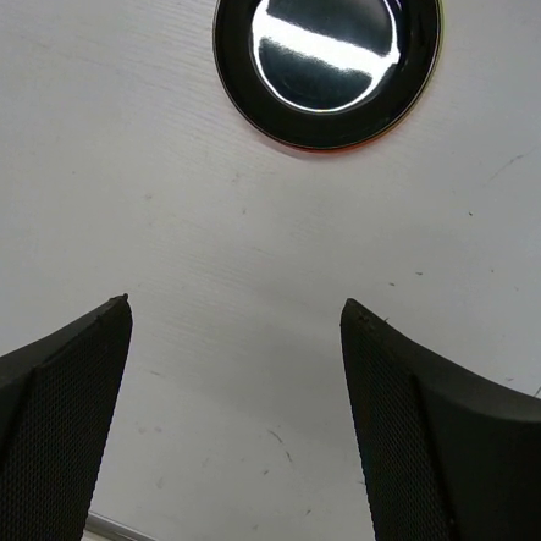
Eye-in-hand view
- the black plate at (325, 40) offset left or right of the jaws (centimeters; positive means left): -5.4
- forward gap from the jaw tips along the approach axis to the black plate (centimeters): 24.6
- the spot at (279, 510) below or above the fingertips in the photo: below
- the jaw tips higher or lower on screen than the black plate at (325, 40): lower
